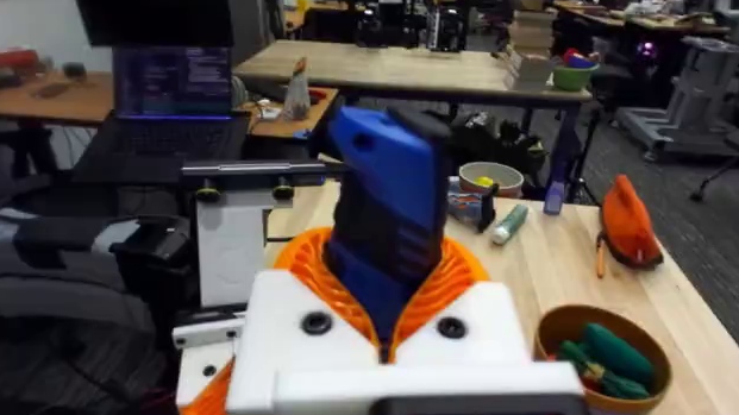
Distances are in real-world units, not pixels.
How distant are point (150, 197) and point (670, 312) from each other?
2389 millimetres

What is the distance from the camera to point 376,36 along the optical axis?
113.89 inches

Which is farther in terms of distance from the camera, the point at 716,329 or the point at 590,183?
the point at 590,183

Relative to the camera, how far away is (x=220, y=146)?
1.098 meters

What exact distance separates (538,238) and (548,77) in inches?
64.17

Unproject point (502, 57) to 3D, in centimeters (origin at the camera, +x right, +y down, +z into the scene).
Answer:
(83.2, -93.9, 270.2)

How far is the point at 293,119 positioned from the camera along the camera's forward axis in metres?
1.629

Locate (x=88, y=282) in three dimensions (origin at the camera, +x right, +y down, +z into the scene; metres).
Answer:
(-0.303, 0.081, 0.474)

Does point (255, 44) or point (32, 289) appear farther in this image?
point (255, 44)

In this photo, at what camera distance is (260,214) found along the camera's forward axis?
1.277 ft

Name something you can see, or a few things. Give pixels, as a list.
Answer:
- screwdriver (387, 209)

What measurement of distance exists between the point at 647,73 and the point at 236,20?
3749mm

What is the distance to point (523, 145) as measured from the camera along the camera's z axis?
2.658 metres

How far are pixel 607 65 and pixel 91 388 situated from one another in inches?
170.37

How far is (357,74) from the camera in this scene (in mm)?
2312

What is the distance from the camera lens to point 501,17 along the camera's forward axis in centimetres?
563.1

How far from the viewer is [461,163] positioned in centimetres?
276.7

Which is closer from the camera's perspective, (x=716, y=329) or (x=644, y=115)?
(x=716, y=329)
